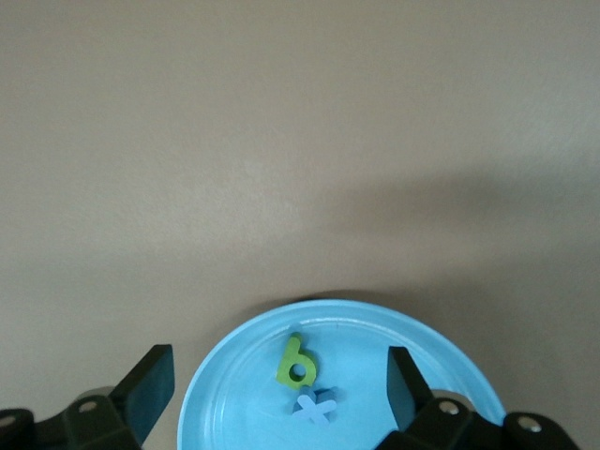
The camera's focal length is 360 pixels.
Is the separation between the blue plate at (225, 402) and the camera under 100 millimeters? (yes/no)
No.
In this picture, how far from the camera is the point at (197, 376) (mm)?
Maybe 219 millimeters.
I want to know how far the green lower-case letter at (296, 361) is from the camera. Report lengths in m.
The camera is 0.226 meters from the green lower-case letter at (296, 361).
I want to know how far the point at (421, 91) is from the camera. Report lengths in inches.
The depth is 8.4 inches.
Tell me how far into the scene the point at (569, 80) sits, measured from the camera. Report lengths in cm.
About 20.2 centimeters.
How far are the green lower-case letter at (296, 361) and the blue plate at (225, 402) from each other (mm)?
About 58 millimeters, straight-line.
